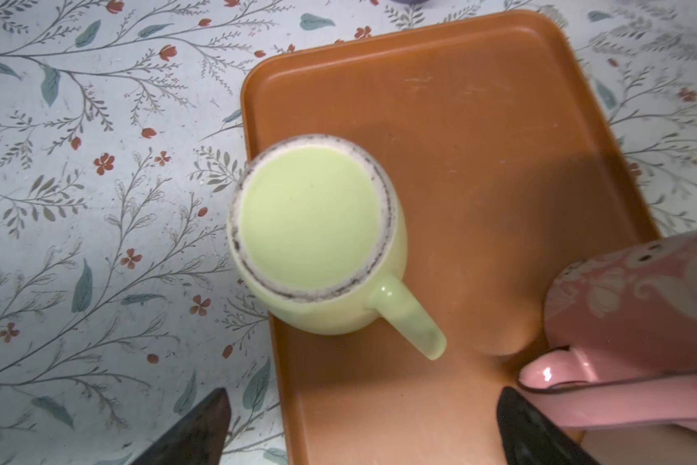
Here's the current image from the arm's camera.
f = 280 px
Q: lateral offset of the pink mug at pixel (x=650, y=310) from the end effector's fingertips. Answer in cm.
right: 12.4

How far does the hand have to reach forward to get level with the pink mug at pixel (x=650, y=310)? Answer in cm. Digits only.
3.1

